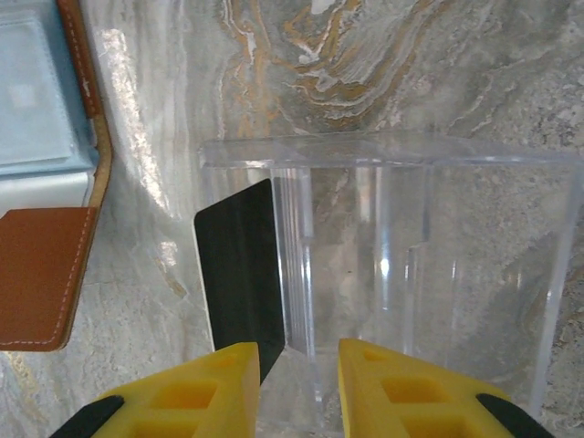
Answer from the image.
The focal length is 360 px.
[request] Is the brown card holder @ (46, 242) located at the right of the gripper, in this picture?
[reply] No.
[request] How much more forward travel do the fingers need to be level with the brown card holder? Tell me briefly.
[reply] 5.8 centimetres or so.
